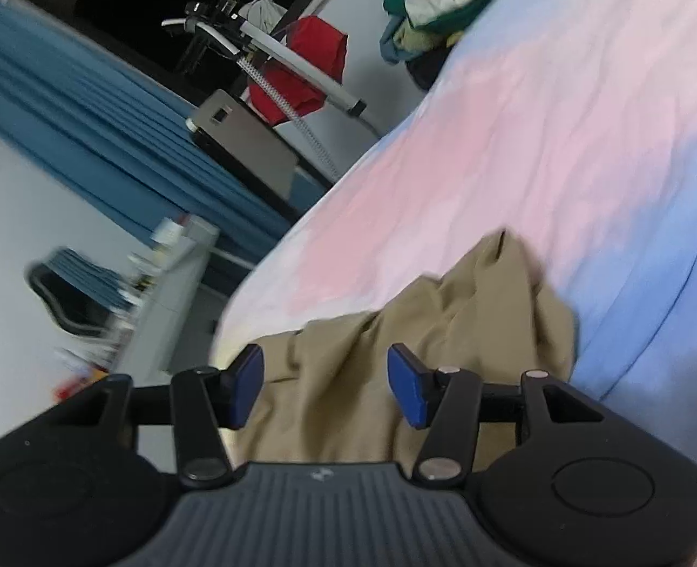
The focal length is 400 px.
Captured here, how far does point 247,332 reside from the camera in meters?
0.611

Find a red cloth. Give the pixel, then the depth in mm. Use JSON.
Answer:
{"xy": [322, 44], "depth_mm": 1136}

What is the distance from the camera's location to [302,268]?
558 mm

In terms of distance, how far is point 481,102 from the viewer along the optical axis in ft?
1.288

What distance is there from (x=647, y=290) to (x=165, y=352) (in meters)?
1.511

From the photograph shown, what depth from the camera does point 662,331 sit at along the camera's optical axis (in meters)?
0.160

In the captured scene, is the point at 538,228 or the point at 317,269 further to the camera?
the point at 317,269

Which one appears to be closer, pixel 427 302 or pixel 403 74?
pixel 427 302

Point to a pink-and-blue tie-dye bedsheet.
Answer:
(560, 140)

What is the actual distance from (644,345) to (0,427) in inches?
68.19

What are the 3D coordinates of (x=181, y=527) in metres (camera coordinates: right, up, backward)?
(-0.024, -0.036, -0.047)

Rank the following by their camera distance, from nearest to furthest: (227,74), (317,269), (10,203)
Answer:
(317,269) → (10,203) → (227,74)

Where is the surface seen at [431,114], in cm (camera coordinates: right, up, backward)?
(10.6, 21.0, -46.8)

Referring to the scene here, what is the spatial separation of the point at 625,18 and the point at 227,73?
2.119m

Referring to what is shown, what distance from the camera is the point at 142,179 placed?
1950mm

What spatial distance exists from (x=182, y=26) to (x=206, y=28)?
0.245ft

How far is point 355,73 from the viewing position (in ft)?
4.840

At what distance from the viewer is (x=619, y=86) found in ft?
0.800

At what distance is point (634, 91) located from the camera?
230 millimetres
